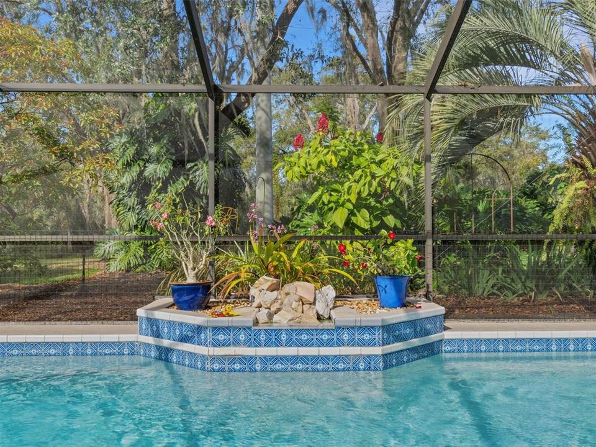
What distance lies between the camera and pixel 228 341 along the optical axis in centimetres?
428

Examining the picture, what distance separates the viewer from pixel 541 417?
10.4 ft

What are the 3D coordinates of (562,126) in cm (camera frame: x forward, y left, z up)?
(984, -509, 187)

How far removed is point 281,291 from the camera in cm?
472

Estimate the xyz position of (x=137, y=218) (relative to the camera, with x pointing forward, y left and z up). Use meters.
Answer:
(7.79, 2.44, 0.08)

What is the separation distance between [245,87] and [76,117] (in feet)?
15.7

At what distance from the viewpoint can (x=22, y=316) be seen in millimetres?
5582

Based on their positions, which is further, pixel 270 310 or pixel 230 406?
pixel 270 310

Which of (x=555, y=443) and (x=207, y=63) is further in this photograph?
(x=207, y=63)

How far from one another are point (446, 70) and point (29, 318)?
222 inches

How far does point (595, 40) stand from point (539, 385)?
13.9 ft

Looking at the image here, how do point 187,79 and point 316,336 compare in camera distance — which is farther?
point 187,79

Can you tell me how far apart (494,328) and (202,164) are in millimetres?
4504

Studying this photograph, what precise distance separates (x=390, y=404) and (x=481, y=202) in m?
5.09

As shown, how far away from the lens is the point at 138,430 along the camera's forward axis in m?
3.01

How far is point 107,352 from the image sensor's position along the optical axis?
4.73m

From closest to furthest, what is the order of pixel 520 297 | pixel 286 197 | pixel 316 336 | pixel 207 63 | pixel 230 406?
pixel 230 406, pixel 316 336, pixel 207 63, pixel 520 297, pixel 286 197

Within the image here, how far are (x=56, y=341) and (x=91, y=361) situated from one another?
0.39 m

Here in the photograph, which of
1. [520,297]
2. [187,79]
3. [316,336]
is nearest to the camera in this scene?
[316,336]

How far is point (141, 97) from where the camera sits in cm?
819

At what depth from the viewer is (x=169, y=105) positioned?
787 cm

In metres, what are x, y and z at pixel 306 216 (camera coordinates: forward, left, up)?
(7.26, -0.12, 0.09)

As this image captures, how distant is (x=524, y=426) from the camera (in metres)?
3.02
